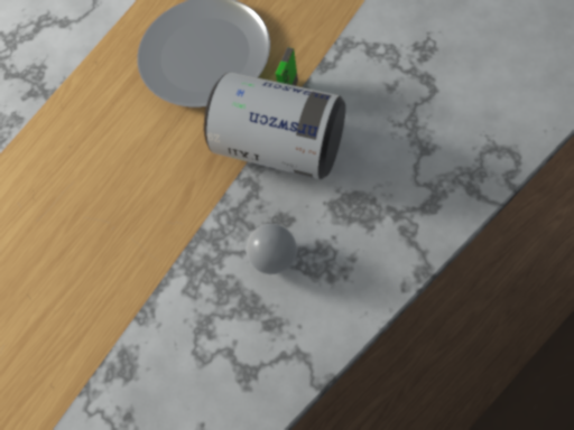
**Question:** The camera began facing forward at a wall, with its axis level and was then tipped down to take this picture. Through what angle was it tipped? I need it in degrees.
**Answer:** approximately 67°

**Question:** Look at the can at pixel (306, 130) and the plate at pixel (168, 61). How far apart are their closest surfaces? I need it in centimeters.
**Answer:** approximately 1.1 centimeters

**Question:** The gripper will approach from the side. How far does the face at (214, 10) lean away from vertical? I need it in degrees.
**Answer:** approximately 73°

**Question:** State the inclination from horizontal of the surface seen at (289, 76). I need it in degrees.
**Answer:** approximately 90°

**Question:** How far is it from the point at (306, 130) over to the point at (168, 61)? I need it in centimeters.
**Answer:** approximately 20.8 centimeters

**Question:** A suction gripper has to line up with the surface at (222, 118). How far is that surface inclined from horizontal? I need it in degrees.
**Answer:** approximately 34°

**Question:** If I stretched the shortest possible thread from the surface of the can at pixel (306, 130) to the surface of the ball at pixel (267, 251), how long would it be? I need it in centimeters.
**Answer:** approximately 4.9 centimeters

